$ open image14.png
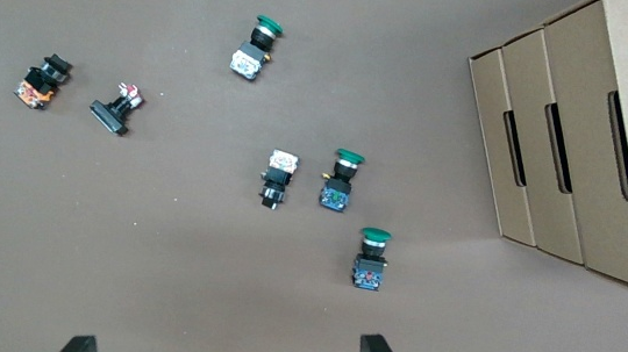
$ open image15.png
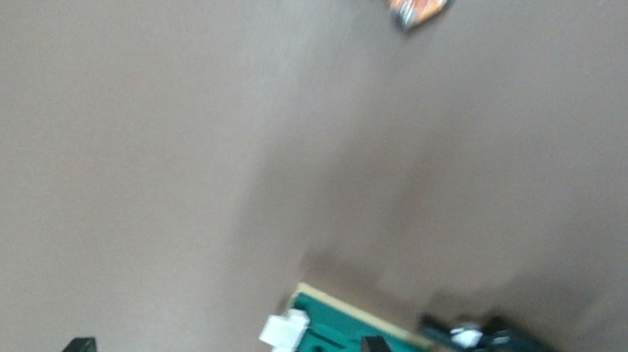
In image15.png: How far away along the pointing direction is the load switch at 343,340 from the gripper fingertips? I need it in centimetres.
15.7
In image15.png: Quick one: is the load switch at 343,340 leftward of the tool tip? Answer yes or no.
No
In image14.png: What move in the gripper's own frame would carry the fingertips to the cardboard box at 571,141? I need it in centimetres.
30.0 right; 7.3 up; 25.2 forward
